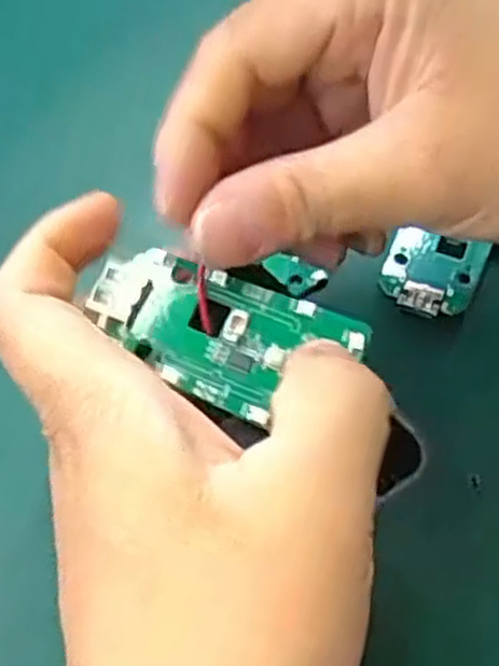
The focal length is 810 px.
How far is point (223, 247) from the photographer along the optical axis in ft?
0.592

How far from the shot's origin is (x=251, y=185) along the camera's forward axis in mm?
177

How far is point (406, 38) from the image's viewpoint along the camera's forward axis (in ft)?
0.554

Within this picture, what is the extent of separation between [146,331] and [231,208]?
3.4cm

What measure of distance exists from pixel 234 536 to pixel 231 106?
0.306ft

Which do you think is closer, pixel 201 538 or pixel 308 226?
pixel 201 538

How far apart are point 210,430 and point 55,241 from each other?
0.059 m

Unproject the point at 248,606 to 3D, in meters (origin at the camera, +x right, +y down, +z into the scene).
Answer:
(0.000, 0.043, 0.126)

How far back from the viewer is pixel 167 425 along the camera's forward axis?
14.6 centimetres

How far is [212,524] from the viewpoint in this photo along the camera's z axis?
132 mm

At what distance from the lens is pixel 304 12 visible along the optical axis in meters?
0.167

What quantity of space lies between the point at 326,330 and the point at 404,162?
0.136 ft

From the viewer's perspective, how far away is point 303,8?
0.166 m

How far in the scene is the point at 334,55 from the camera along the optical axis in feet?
0.577

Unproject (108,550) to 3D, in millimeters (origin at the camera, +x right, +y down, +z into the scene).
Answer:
(-24, 37, 136)

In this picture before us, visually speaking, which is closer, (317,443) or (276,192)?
(317,443)

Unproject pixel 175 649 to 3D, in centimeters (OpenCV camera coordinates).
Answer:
(-1.2, 4.9, 12.5)

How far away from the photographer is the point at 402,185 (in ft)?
0.564

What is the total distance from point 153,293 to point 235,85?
0.164 ft

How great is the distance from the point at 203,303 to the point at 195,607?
0.259ft

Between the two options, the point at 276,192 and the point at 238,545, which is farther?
the point at 276,192
